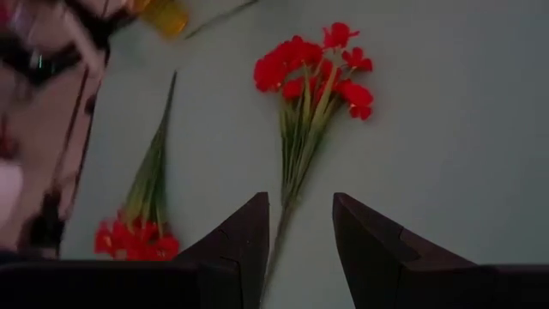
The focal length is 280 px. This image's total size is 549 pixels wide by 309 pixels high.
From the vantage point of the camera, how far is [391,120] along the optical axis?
0.857ft

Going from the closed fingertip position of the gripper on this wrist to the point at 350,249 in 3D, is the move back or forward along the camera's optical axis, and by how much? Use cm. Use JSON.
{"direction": "back", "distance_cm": 2.3}

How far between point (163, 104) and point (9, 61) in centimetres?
50.2

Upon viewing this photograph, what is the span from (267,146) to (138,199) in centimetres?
17.0

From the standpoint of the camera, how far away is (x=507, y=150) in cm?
21.2

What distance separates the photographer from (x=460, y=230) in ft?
0.68

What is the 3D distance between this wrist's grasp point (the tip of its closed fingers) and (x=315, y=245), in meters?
0.15

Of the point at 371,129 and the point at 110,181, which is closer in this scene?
the point at 371,129

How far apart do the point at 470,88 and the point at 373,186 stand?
12.0 cm

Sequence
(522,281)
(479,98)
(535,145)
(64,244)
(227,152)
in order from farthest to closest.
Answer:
(64,244)
(227,152)
(479,98)
(535,145)
(522,281)

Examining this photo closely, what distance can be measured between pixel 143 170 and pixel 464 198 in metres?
0.35

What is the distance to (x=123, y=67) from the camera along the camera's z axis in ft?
1.74

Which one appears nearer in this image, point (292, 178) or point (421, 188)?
point (421, 188)

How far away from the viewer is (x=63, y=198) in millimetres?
433

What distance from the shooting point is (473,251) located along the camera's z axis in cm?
19.8

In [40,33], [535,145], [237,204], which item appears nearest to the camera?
[535,145]

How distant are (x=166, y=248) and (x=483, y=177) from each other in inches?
11.74

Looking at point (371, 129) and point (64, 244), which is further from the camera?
point (64, 244)

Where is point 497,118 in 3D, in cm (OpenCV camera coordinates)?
(18.0, -3.1, 22.4)

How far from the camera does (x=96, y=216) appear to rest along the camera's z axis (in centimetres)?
39.7

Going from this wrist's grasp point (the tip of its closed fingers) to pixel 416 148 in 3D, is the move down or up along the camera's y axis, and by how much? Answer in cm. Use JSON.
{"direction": "up", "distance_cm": 2.5}

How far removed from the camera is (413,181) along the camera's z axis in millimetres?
233

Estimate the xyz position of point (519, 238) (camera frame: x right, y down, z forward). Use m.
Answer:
(0.167, 0.056, 0.190)

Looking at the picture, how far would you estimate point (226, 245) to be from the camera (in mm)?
64

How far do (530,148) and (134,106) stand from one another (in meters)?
0.51

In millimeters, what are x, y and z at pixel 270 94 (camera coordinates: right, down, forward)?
(-7, -75, 340)

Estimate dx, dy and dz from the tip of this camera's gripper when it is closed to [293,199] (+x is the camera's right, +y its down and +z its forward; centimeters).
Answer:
(0.6, 2.4, 16.3)
